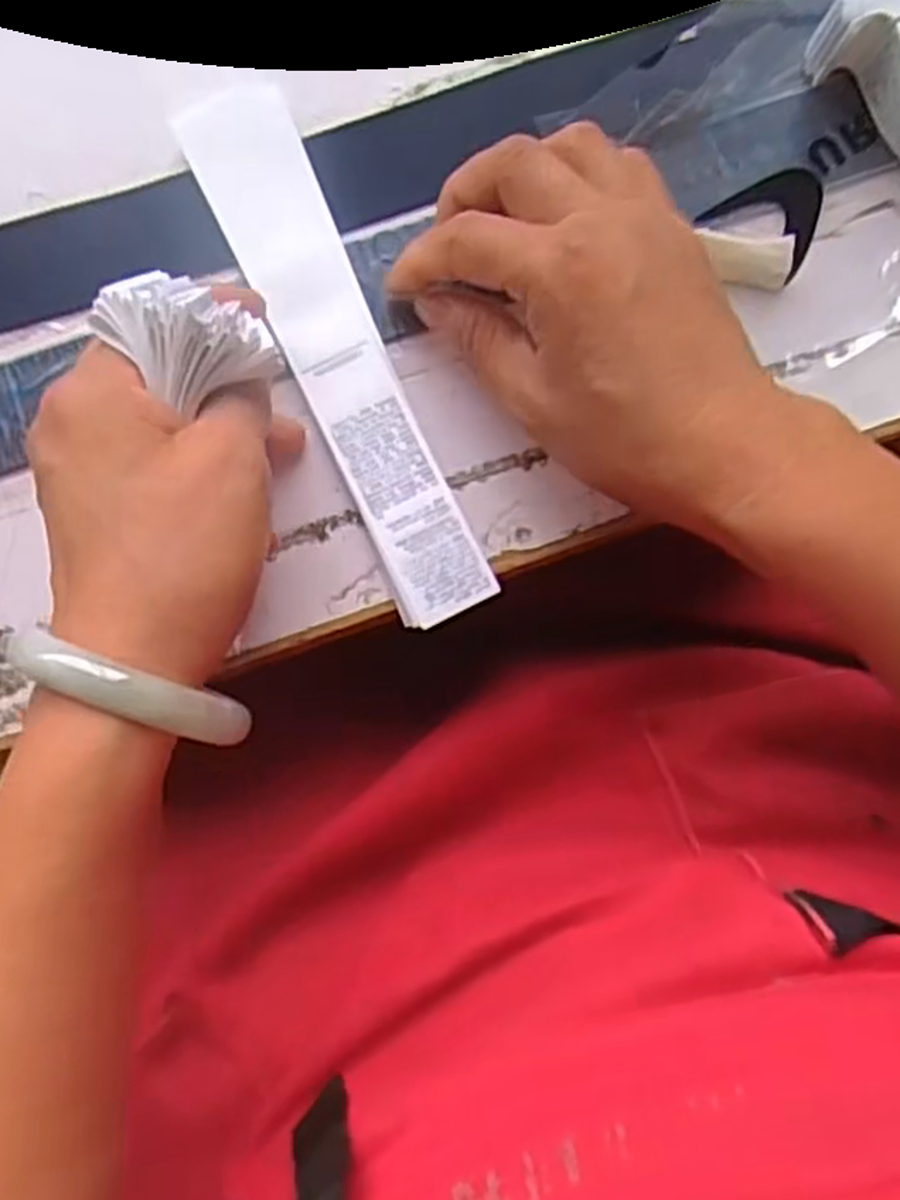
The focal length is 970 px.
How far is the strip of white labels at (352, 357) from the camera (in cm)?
34.6
